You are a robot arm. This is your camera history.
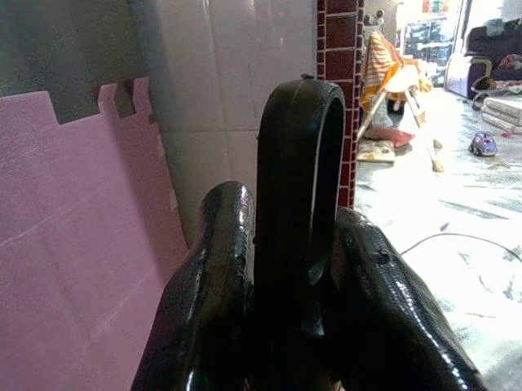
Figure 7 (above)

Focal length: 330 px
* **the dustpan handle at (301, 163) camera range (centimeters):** 6.2
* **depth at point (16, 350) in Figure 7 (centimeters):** 29.9
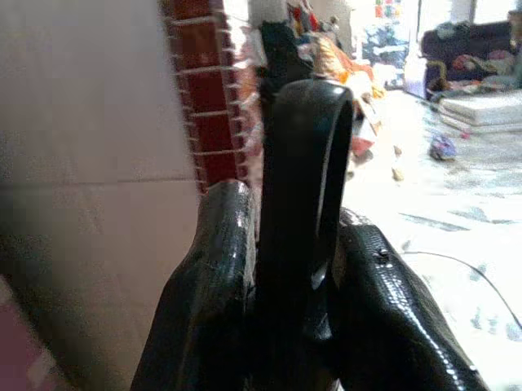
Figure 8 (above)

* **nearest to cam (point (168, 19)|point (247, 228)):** point (247, 228)
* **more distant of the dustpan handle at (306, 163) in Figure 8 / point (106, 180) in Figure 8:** point (106, 180) in Figure 8
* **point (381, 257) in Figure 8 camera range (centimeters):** 6.7
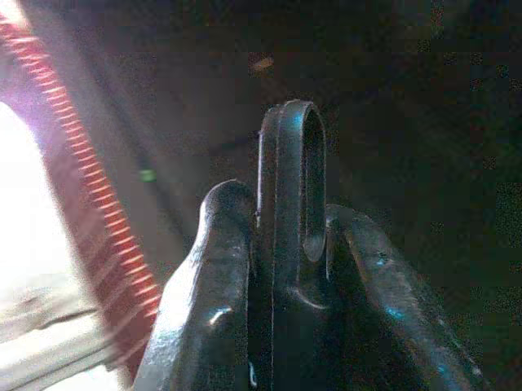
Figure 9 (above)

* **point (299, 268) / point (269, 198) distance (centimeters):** 1.7
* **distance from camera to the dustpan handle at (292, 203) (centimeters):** 7.5
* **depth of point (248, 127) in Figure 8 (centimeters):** 43.1
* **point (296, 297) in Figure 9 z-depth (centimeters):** 6.9
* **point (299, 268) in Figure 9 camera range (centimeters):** 7.2
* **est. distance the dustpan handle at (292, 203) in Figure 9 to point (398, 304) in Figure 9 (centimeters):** 2.9
